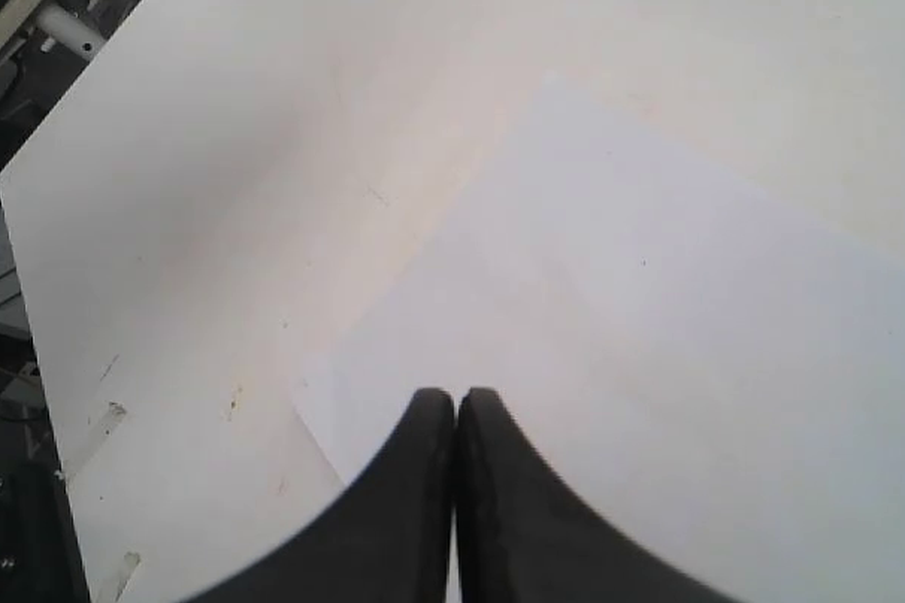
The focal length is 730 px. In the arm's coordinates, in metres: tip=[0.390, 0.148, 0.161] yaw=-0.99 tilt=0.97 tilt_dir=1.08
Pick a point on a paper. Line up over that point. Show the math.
Paper: at (707, 355)
Going straight down, the gripper lands at: (747, 571)
Offset right in the picture: about -0.002 m
Offset up in the picture: about 0.083 m
Picture right, in the arm's axes = (cos(yaw), sin(yaw)) = (cos(-0.99), sin(-0.99)) = (0.549, -0.836)
Picture up, in the arm's axes = (-sin(yaw), cos(yaw)) = (0.836, 0.549)
Move = offset right * picture right + offset up * picture up = -0.002 * (0.549, -0.836) + 0.083 * (0.836, 0.549) = (0.068, 0.047) m
Target = tip + move = (0.390, 0.148) + (0.068, 0.047) = (0.458, 0.195) m
Length of the move = sqrt(0.068^2 + 0.047^2) = 0.083 m
Already lined up (within 0.02 m)? 0.083 >= 0.02, so no
